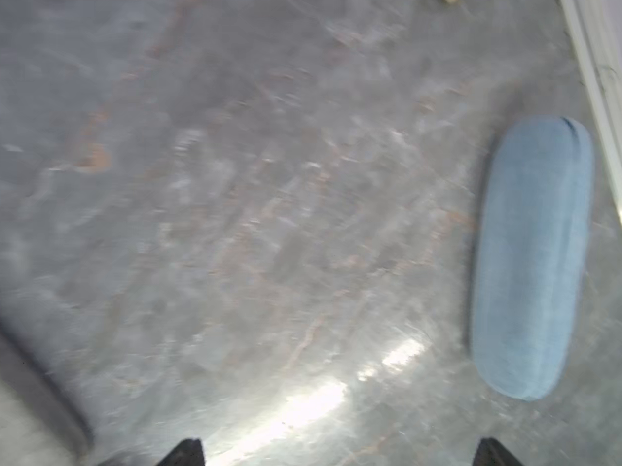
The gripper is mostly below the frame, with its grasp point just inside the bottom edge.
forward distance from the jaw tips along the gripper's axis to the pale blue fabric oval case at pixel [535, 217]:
4.9 in
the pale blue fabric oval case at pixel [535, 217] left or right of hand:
right
